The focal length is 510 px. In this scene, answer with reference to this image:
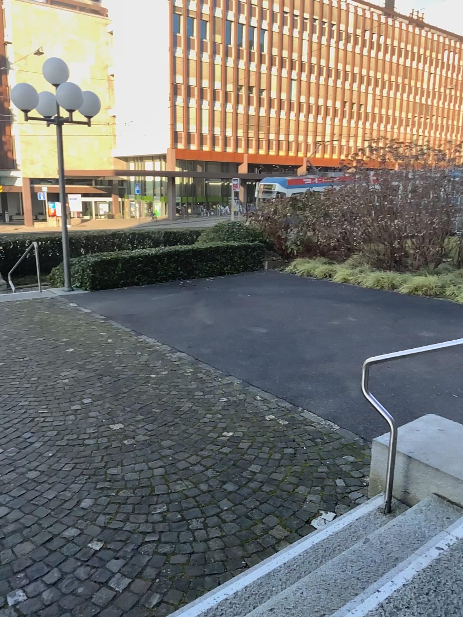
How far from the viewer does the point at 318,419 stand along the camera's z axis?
4.47 meters

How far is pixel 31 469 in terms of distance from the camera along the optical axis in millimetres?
3588

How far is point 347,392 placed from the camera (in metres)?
4.95

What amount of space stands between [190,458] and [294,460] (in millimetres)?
769

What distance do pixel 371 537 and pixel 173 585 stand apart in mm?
1030

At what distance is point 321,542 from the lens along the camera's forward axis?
2.73m

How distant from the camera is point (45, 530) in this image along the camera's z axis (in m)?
2.99

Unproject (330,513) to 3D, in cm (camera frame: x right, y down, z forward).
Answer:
(60, 128, 309)

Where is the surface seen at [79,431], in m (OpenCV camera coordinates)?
(-1.22, 1.05, 4.16)

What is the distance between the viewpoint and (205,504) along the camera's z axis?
327cm

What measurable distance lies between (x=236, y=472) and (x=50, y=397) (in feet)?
6.76

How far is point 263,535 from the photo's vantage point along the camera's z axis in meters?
2.97

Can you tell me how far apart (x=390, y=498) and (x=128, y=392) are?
2.71m

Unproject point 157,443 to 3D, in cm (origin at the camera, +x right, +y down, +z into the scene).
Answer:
(-58, 111, 402)

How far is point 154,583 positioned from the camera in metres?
2.60

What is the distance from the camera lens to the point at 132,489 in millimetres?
3408
